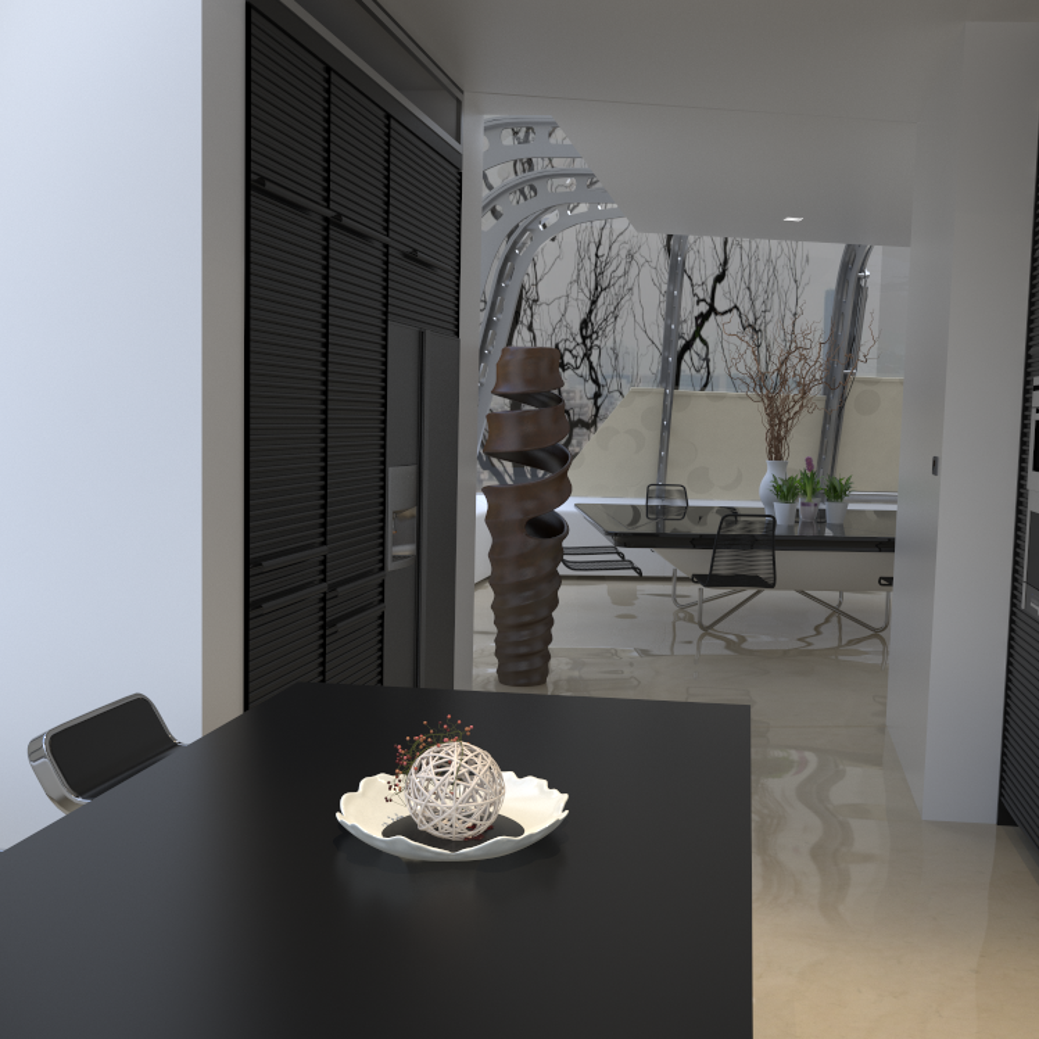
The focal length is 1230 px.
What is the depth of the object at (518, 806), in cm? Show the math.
Endpoints: (336, 816), (566, 813)
True span ≈ 33.5 cm
Span in pixels = √((566 - 336)² + (816 - 813)²) = 230 px
Distance from the camera = focal length × true span / span in pixels = 1230 × 33.5 / 230 = 179.2 cm
